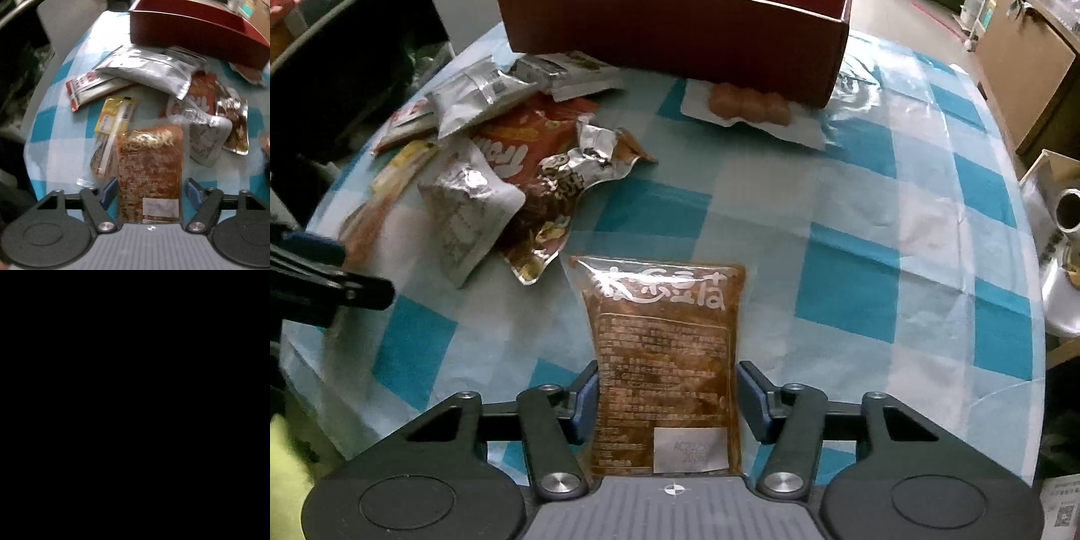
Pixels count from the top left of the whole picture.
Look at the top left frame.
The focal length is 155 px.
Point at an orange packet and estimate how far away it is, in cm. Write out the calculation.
Location: (150, 166)
Endpoints: (118, 174), (181, 173)
Size in the image = √((181 - 118)² + (174 - 173)²) = 63 px
True size ≈ 5.8 cm
Depth = focal length × true size / size in the image = 155 × 5.8 / 63 = 14.3 cm
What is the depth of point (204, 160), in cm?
18.5
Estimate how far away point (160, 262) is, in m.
0.039
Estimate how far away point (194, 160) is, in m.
0.192
